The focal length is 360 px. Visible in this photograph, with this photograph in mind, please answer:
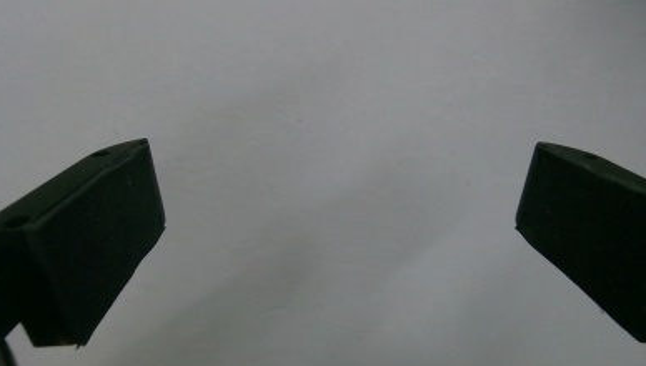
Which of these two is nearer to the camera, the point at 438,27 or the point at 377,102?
the point at 377,102

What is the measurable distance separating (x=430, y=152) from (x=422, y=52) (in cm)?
6.5

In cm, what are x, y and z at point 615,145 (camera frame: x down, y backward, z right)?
(-2.0, -18.9, 15.3)

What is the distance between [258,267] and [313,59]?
0.115 metres

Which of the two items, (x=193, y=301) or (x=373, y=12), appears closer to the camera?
(x=193, y=301)

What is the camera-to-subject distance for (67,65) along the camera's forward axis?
181 mm

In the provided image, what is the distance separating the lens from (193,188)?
159mm

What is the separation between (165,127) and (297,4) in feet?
0.353

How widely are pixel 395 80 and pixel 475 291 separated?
113mm

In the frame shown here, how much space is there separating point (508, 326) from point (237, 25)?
0.656 ft

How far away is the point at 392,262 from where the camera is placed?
0.153 metres

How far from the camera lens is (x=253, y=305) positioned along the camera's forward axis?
0.140m

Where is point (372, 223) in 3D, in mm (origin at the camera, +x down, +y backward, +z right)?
(18, -159, 22)

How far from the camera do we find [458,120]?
0.615 ft

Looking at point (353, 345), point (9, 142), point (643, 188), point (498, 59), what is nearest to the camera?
point (643, 188)

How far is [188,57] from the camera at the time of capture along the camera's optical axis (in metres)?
0.190

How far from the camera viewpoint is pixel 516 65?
0.680 feet

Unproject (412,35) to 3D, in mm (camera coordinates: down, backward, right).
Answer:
(-85, -210, 52)

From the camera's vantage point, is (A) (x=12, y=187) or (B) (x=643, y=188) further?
(A) (x=12, y=187)

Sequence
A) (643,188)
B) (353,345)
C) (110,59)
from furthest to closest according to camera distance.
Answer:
(110,59), (353,345), (643,188)

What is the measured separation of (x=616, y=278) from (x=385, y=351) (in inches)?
3.54

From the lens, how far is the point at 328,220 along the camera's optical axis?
15.8cm

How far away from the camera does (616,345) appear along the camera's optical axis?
0.146 m
